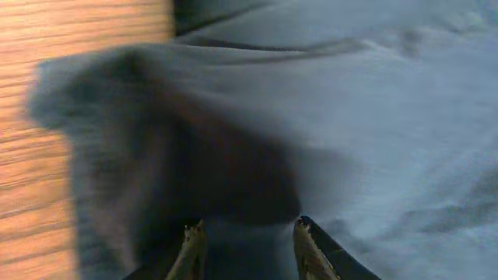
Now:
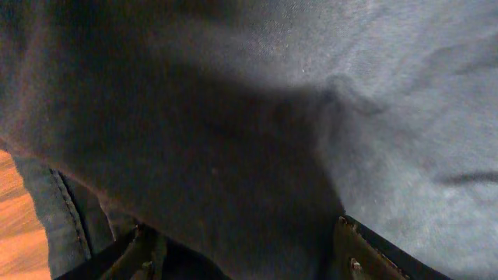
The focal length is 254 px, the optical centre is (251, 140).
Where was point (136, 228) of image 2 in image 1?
on the gripper
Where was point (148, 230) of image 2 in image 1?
on the gripper
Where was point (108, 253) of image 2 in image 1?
on the gripper
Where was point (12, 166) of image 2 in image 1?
out of view
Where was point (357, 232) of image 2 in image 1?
on the gripper
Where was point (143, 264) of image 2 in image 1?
on the gripper
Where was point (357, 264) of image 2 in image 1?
on the gripper
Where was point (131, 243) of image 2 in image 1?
on the gripper
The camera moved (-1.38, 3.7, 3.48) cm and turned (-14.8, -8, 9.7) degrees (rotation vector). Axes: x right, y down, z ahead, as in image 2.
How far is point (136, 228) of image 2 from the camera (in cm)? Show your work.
Same point in image 1: it moves with the camera, so can't triangulate
Depth by eye ≈ 7.9 cm
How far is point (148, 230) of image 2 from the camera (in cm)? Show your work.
Same point in image 1: it moves with the camera, so can't triangulate
Depth by eye ≈ 8.4 cm
